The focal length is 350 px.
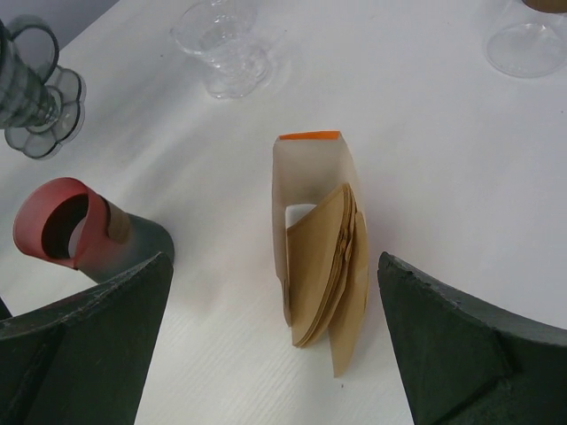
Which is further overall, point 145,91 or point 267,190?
point 145,91

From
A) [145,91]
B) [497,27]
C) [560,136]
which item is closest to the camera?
[560,136]

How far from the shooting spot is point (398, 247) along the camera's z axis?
34.9cm

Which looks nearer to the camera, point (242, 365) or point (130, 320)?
point (130, 320)

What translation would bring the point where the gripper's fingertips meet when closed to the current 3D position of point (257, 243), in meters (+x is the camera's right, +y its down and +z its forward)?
(-0.025, 0.010, 0.233)

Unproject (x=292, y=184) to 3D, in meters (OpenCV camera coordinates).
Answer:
(0.008, -0.027, 0.309)

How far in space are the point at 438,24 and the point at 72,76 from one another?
44.1 centimetres

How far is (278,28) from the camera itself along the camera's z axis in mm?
510

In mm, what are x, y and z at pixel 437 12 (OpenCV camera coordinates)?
(208, -274, 463)

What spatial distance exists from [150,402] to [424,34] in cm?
53.9

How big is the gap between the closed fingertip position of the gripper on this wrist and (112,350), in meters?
0.07

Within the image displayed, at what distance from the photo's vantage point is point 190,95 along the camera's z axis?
490mm

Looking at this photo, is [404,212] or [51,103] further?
[404,212]

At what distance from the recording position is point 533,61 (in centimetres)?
40.4

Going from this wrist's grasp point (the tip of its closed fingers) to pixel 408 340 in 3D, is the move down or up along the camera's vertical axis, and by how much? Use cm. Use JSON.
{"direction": "down", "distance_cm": 2.2}

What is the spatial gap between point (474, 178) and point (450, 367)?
32.5cm

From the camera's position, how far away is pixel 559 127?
0.37 m

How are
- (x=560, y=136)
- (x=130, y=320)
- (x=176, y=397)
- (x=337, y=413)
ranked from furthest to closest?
(x=560, y=136) > (x=176, y=397) > (x=337, y=413) > (x=130, y=320)

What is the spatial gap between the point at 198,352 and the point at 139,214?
184 mm

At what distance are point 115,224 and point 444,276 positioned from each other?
309 millimetres

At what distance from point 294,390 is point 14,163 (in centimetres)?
50.8

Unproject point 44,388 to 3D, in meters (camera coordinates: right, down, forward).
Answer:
(-0.048, 0.034, 0.068)

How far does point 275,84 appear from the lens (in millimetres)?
468

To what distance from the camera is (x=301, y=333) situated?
1.019ft

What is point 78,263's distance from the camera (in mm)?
282

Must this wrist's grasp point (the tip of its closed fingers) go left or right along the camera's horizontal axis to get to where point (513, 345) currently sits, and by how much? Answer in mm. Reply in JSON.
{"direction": "right", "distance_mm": 47}

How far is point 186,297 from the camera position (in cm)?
37.2
